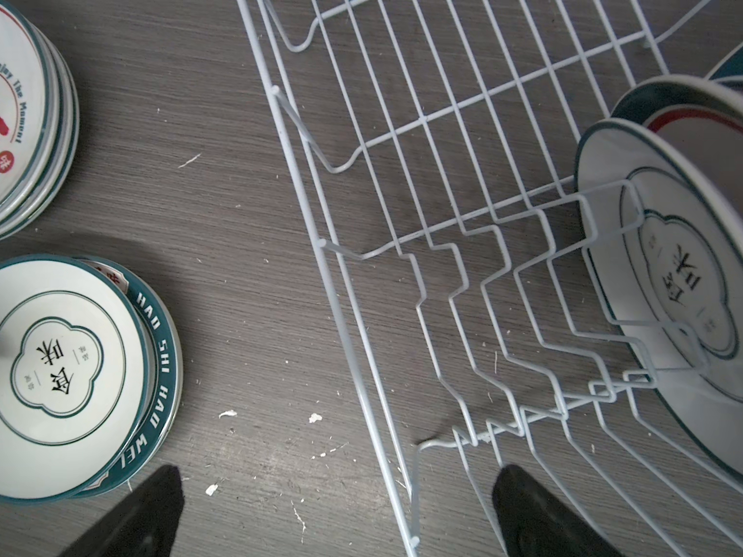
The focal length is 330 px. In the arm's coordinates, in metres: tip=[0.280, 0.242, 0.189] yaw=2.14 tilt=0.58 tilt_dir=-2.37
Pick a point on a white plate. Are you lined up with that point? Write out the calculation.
White plate: at (683, 270)
Spot straight below the gripper: (374, 382)
Gap right in the image: about 0.163 m
Gap up in the image: about 0.070 m
Image right, in the arm's axes = (cos(yaw), sin(yaw)) = (cos(2.14), sin(2.14)) = (-0.539, 0.842)
Image up, in the arm's axes = (-sin(yaw), cos(yaw)) = (-0.842, -0.539)
Move = gap right * image right + gap up * image up = 0.163 * (-0.539, 0.842) + 0.070 * (-0.842, -0.539) = (-0.147, 0.100) m
Goal = tip + move = (0.280, 0.242) + (-0.147, 0.100) = (0.133, 0.342) m
Length of the move = sqrt((-0.147)^2 + 0.100^2) = 0.178 m
Lined up (within 0.02 m)? 0.178 >= 0.02, so no
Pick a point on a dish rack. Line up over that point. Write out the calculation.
Dish rack: at (590, 433)
Spot straight below the gripper: (374, 382)
Gap right in the image: about 0.167 m
Gap up in the image: about -0.032 m
Image right, in the arm's axes = (cos(yaw), sin(yaw)) = (cos(2.14), sin(2.14)) = (-0.539, 0.842)
Image up, in the arm's axes = (-sin(yaw), cos(yaw)) = (-0.842, -0.539)
Move = gap right * image right + gap up * image up = 0.167 * (-0.539, 0.842) + (-0.032) * (-0.842, -0.539) = (-0.063, 0.158) m
Goal = tip + move = (0.280, 0.242) + (-0.063, 0.158) = (0.217, 0.400) m
Length of the move = sqrt((-0.063)^2 + 0.158^2) = 0.170 m
Lined up to begin with (within 0.02 m)? 0.170 >= 0.02, so no
